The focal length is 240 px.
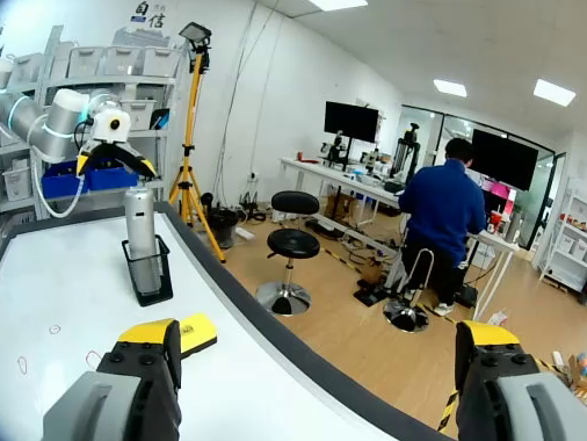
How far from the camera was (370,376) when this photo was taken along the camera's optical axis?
1.076m

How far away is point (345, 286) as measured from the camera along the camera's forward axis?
187.7 cm

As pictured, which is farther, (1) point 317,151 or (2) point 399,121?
(2) point 399,121

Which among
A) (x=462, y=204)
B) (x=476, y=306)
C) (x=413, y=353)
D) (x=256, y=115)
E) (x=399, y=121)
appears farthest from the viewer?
(x=399, y=121)

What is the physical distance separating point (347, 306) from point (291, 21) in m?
3.410

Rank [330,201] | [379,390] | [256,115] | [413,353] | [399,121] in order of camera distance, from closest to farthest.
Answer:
[379,390]
[413,353]
[256,115]
[330,201]
[399,121]

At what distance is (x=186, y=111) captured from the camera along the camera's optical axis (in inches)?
85.39

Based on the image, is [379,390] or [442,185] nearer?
[379,390]

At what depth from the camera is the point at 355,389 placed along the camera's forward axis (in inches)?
11.08

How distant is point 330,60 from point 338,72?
27.9 centimetres

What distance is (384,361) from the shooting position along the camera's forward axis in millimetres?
1173

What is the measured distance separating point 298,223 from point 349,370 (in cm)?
203.0

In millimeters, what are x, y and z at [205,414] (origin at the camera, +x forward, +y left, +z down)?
(213, 114, 233)

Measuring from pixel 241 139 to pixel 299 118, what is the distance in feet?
3.205

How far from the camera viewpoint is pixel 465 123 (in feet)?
13.965

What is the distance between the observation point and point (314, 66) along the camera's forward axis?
306.3 centimetres

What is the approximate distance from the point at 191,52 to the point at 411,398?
296.6cm

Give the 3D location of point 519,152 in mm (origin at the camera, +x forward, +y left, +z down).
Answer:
(1215, -1703, -528)

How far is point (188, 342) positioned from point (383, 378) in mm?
1199

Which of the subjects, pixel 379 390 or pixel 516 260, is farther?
pixel 516 260

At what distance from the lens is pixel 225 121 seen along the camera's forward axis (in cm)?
253.8

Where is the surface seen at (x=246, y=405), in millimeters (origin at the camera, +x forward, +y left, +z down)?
(240, 66, 232)

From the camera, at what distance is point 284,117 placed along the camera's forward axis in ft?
10.099
